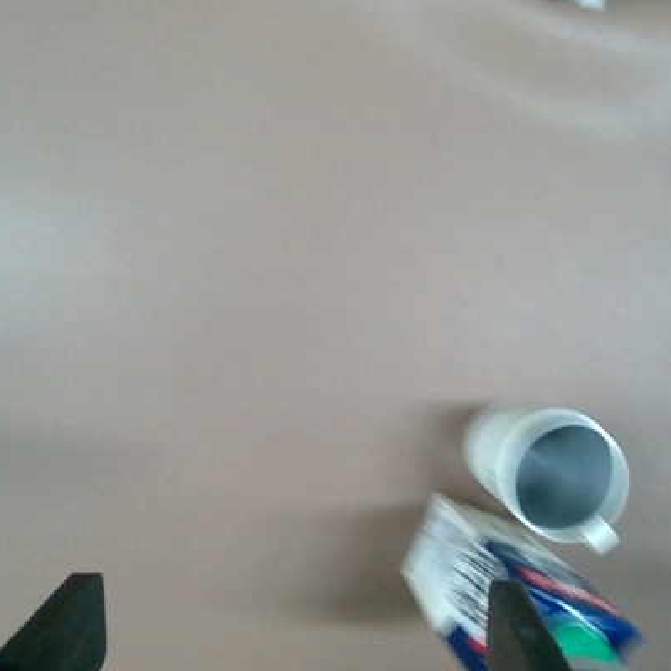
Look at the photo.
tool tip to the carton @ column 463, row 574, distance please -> 0.264 m.
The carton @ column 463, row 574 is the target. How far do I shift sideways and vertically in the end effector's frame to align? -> Right 0.088 m / down 0.086 m.
